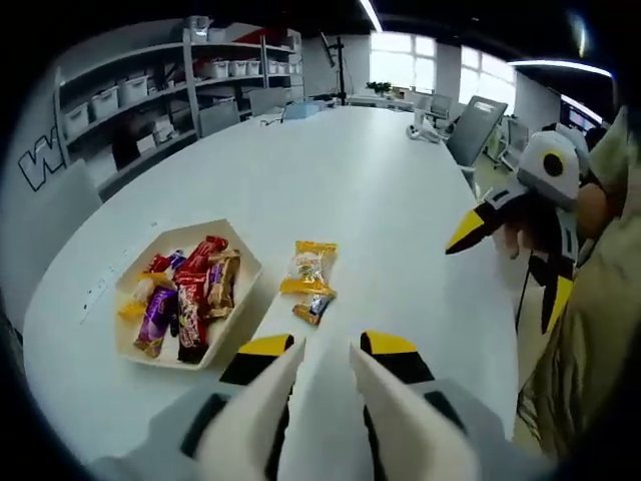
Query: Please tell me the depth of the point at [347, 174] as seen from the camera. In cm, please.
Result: 40.9 cm
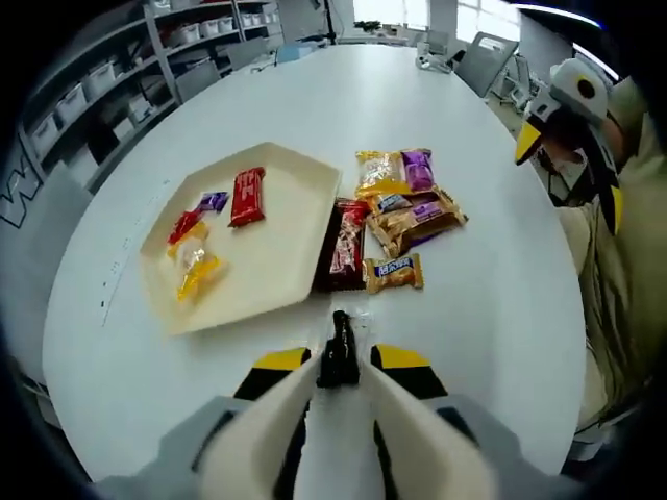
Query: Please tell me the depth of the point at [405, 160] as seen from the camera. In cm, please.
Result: 21.2 cm
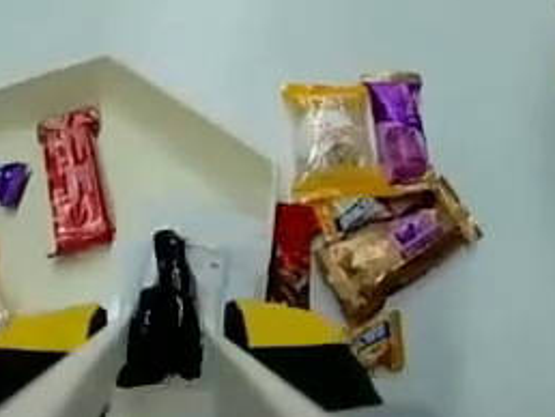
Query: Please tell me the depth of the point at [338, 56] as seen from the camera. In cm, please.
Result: 27.9 cm
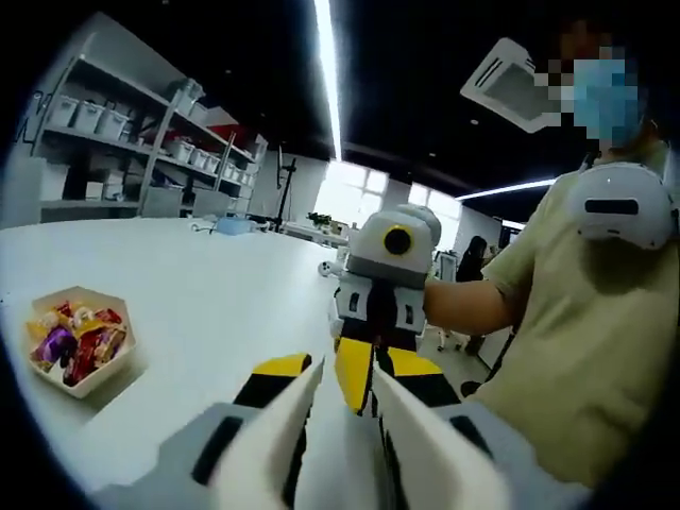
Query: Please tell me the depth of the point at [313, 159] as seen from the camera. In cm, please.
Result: 537.4 cm
